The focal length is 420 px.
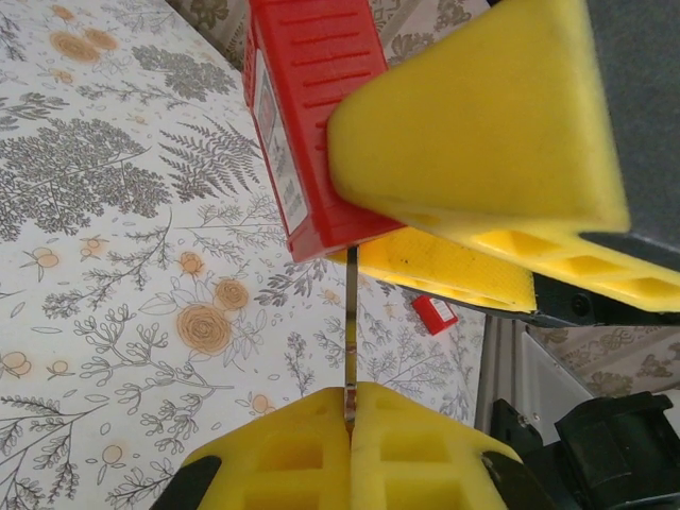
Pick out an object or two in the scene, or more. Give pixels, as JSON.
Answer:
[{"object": "key", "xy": [349, 329]}]

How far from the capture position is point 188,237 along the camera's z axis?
1.089ft

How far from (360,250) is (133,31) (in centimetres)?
50.4

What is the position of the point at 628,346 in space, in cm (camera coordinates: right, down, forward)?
(42.0, 13.5, 60.5)

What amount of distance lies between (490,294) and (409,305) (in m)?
0.370

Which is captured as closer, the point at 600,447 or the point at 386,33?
the point at 600,447

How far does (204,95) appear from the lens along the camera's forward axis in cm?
47.7

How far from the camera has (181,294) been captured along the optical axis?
0.970ft

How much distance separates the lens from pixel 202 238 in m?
0.340

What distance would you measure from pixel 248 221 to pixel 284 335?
119mm

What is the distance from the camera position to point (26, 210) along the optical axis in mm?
261

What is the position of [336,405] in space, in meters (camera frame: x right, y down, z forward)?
(-0.001, 0.030, 0.082)

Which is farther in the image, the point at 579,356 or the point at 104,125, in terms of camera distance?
the point at 579,356

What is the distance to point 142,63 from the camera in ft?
1.438

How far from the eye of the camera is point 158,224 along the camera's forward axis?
1.055 feet

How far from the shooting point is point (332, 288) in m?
0.406

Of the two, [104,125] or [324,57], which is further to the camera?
[104,125]
